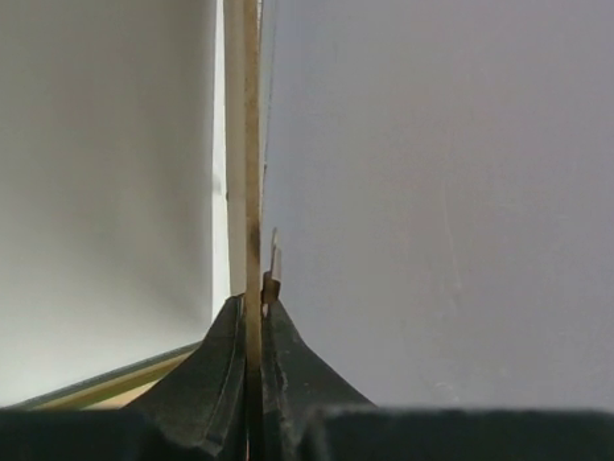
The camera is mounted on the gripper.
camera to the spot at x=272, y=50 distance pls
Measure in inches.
The spot at x=272, y=50 sits about 20.5 inches away.
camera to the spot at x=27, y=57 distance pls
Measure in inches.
The spot at x=27, y=57 sits about 11.8 inches away.
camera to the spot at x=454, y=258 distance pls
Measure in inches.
The spot at x=454, y=258 sits about 17.1 inches away.
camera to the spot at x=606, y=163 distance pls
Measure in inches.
The spot at x=606, y=163 sits about 14.8 inches away.
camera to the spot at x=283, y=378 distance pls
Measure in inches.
The spot at x=283, y=378 sits about 3.5 inches away.
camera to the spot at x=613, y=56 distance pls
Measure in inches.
The spot at x=613, y=56 sits about 14.7 inches away.
